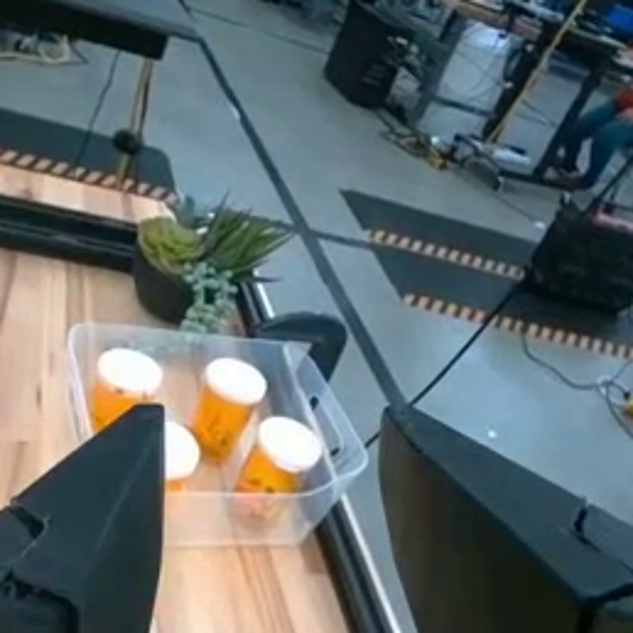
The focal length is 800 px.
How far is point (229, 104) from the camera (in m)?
4.38
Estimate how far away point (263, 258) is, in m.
0.74
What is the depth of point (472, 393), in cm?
265.0
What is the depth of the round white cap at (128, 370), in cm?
55.1
